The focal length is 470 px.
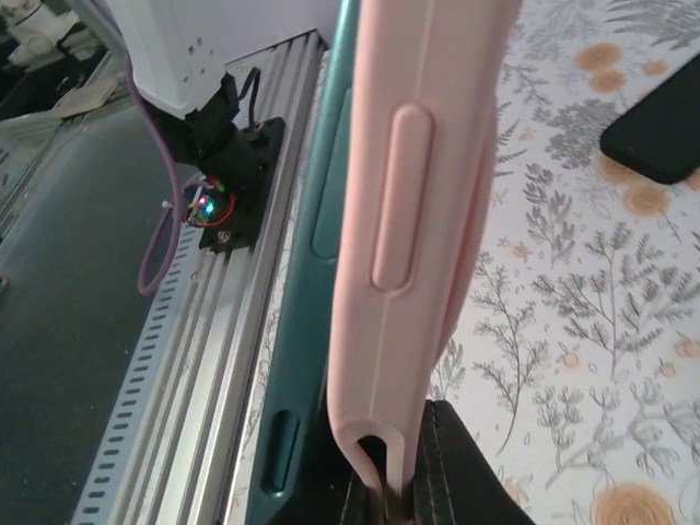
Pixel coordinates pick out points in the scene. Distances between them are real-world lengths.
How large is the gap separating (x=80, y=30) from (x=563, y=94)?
1341mm

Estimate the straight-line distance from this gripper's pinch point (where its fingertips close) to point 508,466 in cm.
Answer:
22.0

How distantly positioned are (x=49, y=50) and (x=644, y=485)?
5.323ft

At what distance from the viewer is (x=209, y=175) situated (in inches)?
20.52

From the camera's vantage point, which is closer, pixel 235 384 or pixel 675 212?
pixel 675 212

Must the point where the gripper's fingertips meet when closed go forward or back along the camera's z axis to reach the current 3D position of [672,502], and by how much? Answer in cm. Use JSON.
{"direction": "forward", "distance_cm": 13.5}

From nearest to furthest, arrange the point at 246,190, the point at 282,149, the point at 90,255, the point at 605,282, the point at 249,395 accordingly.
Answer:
the point at 605,282
the point at 249,395
the point at 246,190
the point at 282,149
the point at 90,255

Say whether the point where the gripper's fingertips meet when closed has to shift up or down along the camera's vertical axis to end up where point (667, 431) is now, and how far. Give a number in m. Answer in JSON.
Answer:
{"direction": "down", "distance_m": 0.061}

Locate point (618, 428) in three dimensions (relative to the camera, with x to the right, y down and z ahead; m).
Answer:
(0.157, 0.097, 0.260)

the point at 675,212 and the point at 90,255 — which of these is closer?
the point at 675,212

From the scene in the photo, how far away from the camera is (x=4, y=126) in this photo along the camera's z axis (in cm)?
115.9

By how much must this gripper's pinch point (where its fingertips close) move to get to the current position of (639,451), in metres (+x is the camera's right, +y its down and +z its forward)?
(0.153, 0.072, 0.155)

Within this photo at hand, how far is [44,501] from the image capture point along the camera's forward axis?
1.384 feet

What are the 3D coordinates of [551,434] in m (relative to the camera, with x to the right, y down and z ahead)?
(0.123, 0.105, 0.274)

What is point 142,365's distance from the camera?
465 millimetres

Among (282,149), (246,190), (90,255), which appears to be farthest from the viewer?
(90,255)

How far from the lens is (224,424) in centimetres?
38.8

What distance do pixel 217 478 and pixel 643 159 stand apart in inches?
15.99

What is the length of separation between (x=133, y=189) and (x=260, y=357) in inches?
15.63

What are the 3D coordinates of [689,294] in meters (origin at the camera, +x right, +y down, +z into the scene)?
(0.218, 0.021, 0.282)

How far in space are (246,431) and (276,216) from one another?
0.23 metres

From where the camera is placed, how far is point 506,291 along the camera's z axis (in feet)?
1.12

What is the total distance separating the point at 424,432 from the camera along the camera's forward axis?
0.254 feet

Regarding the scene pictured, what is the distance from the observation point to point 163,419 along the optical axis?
416 mm

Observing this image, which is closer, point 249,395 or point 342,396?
point 342,396

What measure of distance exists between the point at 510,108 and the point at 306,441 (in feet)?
1.48

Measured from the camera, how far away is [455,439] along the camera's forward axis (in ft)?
0.24
